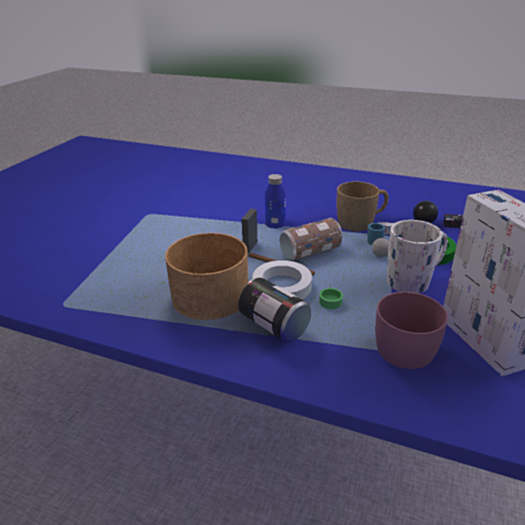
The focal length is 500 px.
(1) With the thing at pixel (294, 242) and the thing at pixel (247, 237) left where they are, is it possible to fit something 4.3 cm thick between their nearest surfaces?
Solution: yes
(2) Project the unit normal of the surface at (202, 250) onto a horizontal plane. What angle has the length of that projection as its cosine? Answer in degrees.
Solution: 0
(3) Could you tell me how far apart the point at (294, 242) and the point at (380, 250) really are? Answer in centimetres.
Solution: 18.2
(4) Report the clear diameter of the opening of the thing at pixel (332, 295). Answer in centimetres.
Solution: 3.6
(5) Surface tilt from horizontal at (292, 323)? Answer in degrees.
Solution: 90
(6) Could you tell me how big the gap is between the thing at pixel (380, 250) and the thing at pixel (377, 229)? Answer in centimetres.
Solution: 2.1
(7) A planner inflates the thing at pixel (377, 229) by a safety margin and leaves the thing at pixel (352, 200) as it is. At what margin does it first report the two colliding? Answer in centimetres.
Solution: 3.2
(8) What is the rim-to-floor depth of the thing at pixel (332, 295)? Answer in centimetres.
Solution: 1.3
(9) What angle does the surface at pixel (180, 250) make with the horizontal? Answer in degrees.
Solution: 90
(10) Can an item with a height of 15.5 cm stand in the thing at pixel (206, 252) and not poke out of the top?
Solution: no
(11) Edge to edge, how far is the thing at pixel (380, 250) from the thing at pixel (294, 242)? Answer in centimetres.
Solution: 6.4
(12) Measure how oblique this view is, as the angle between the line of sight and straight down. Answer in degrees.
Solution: 58
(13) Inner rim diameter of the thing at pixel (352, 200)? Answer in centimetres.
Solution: 9.0
